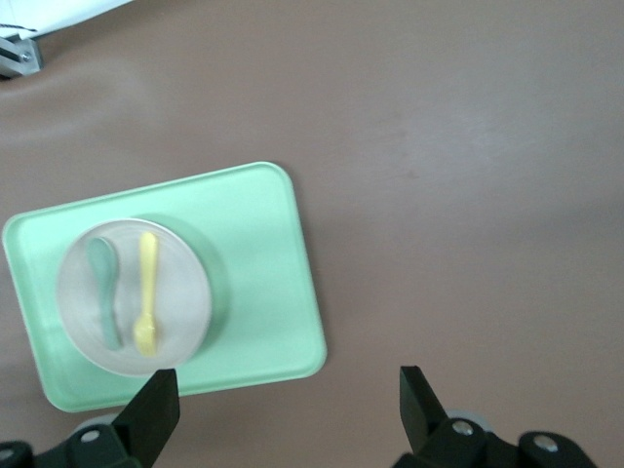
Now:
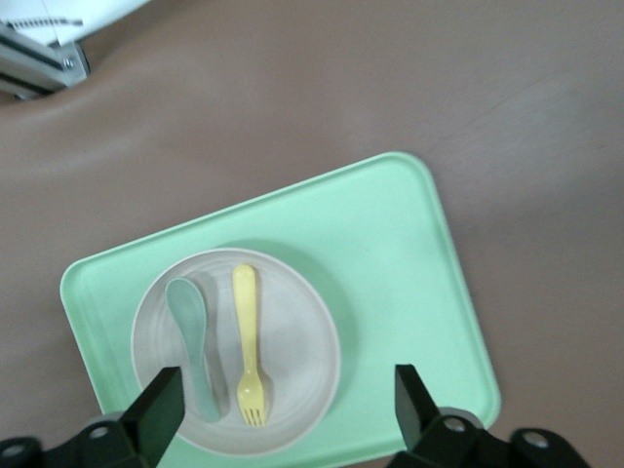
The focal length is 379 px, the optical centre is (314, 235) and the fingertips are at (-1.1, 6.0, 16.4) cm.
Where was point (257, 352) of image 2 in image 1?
[153, 300]
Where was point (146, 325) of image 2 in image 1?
[70, 271]
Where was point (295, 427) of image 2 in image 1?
[176, 359]
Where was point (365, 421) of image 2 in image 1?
[230, 360]
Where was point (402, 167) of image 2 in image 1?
[272, 174]
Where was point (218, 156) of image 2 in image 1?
[138, 146]
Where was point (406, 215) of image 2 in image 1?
[271, 211]
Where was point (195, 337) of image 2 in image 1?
[106, 284]
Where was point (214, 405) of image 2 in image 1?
[117, 337]
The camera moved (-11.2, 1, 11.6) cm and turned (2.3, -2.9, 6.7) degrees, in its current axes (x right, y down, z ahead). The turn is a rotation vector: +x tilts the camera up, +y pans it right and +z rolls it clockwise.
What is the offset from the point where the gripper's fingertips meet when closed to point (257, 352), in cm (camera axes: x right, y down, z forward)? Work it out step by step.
Match in image 1: (153, 300)
Lens distortion: small
With the camera's turn undone = (153, 300) rotated by (-2.3, 2.9, -6.7) degrees = (183, 331)
Shift in x = 183 − 257 = -74 px
Pixels from centre = 183 − 314 = -131 px
Depth = (focal length × move right − pixels from centre × move ahead) ÷ shift = (379 × (-11.2) − (-131) × 11.6) ÷ (-74) = (-4244.8 − (-1519.6)) ÷ (-74) = -2725.2 ÷ (-74) = 36.8 cm
Right of the camera = (x − centre x) × depth ÷ focal length = (257 − 314) × 36.8 ÷ 379 = -5.5 cm
Down from the camera = (y − centre y) × depth ÷ focal length = (352 − 235) × 36.8 ÷ 379 = 11.4 cm
From the fingertips = (right, down, depth) − fingertips = (-5.5, 11.4, 36.8) − (-1.1, 6.0, 16.4) = (-4.4, 5.4, 20.4) cm
Between the fingers? no
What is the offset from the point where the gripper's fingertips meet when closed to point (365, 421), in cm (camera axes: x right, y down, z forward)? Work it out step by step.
Match in image 1: (230, 360)
Lens distortion: small
With the camera's turn undone = (230, 360) rotated by (-2.3, 2.9, -6.7) degrees = (265, 384)
Shift in x = 265 − 365 = -100 px
Pixels from centre = 265 − 314 = -49 px
Depth = (focal length × move right − pixels from centre × move ahead) ÷ shift = (379 × (-11.2) − (-49) × 11.6) ÷ (-100) = (-4244.8 − (-568.4)) ÷ (-100) = -3676.4 ÷ (-100) = 36.8 cm
Right of the camera ≈ 5.0 cm
Down from the camera ≈ 18.2 cm
From the fingertips = (right, down, depth) − fingertips = (5.0, 18.2, 36.8) − (-1.1, 6.0, 16.4) = (6.1, 12.2, 20.4) cm
Between the fingers? no
